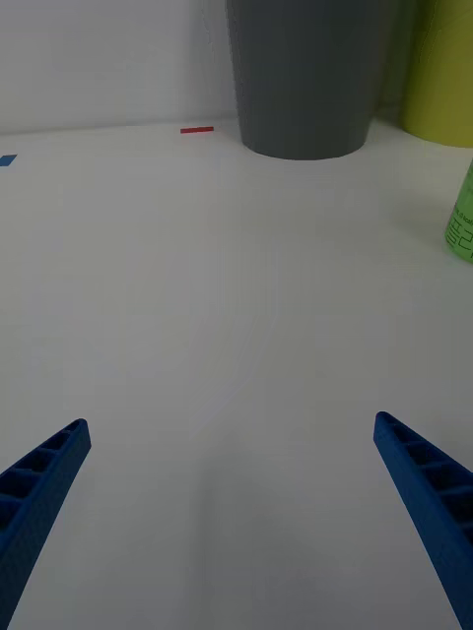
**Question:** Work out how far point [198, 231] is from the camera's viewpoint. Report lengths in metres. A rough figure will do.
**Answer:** It's about 0.33 m away.

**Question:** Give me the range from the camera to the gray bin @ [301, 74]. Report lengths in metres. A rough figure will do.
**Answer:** Looks like 0.37 m.

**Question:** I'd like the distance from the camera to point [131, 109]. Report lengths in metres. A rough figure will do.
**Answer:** Point [131, 109] sits about 0.54 m away.

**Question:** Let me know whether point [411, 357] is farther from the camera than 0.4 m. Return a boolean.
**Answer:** false

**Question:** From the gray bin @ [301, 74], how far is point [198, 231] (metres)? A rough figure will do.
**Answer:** Around 0.19 m, point to point.

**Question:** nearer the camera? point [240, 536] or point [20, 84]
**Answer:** The closer one is point [240, 536].

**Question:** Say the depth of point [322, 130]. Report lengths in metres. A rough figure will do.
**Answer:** The depth is 0.41 m.

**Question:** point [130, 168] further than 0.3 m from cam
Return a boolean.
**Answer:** true

